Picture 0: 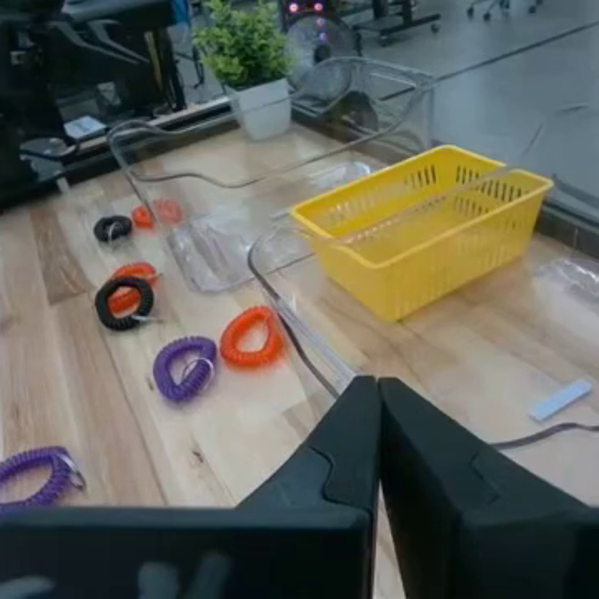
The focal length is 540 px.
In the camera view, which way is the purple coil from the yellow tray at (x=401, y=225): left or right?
Left.
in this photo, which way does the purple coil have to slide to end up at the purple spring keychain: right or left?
Left.
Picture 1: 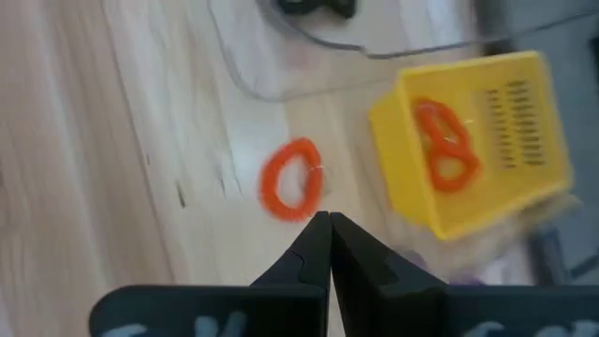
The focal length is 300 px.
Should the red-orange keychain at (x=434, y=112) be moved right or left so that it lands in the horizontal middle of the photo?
Left.
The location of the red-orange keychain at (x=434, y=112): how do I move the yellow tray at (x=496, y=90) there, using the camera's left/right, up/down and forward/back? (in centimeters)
Left by 6.4 centimetres / down by 2.4 centimetres / back by 1.7 centimetres.
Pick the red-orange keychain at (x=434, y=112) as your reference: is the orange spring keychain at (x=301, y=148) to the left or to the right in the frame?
Left.
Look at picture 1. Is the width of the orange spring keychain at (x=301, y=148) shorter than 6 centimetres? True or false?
True.
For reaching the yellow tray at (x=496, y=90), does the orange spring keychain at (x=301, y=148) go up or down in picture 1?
Up.
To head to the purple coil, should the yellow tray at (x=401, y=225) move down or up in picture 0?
Down.
